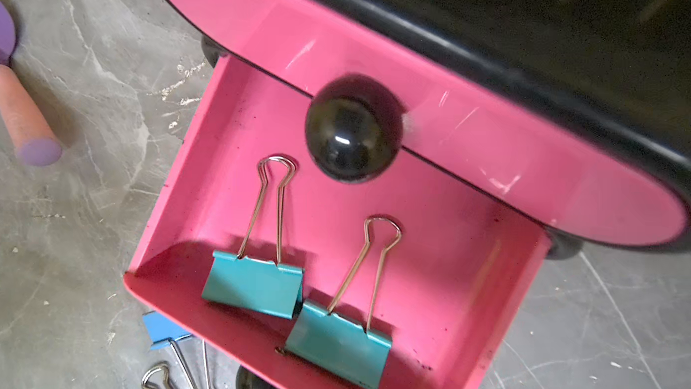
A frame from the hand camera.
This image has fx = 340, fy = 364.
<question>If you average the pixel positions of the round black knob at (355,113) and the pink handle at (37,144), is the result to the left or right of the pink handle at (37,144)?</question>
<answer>right</answer>
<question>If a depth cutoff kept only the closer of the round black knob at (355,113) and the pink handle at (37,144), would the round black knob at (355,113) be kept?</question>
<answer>yes</answer>
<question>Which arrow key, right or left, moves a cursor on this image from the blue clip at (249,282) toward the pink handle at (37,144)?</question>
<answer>left</answer>
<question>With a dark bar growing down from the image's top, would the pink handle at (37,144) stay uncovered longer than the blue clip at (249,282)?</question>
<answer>no</answer>
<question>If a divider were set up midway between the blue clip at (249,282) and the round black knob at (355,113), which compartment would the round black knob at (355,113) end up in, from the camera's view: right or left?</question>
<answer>right</answer>
